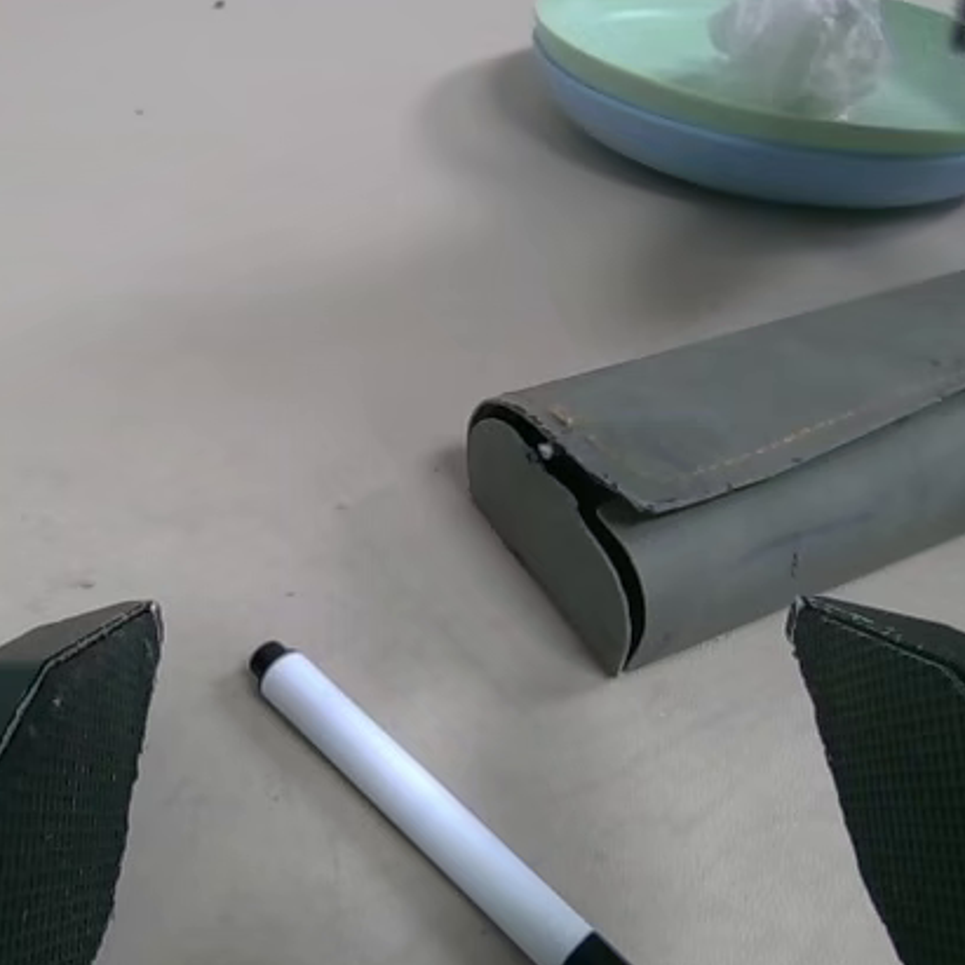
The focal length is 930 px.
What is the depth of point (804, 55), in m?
0.308
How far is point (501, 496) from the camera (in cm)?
18.3
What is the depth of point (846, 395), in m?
0.174
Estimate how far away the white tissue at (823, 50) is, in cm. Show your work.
Real span: about 5.5 cm
Edge pixels: (719, 50), (886, 50)
Span in the image = 886 - 719 = 167 px
Depth = focal length * real span / span in the image = 930 * 5.5 / 167 = 30.6 cm
